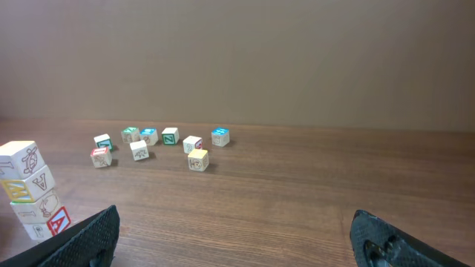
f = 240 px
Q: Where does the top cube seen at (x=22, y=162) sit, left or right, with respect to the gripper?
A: Left.
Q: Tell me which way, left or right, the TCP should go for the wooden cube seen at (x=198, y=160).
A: Left.
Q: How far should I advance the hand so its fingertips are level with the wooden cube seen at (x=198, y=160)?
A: 316 millimeters.
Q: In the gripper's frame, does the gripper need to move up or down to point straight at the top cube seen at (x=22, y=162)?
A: Down.
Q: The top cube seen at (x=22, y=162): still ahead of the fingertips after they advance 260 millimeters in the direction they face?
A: Nope.
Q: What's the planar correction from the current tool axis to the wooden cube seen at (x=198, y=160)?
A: Left: 71 millimeters, down: 163 millimeters.
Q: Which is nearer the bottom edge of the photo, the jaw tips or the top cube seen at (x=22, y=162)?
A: The jaw tips.
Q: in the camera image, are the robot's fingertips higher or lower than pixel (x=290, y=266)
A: Higher.
